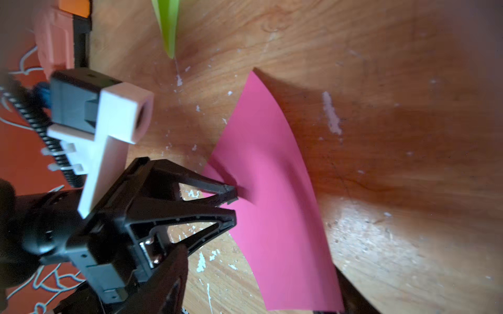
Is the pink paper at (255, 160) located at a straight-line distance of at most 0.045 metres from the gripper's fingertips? no
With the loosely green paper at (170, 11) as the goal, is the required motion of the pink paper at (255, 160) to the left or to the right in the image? left
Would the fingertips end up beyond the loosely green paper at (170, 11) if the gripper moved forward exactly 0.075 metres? no
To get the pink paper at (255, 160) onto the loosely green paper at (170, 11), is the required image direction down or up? up
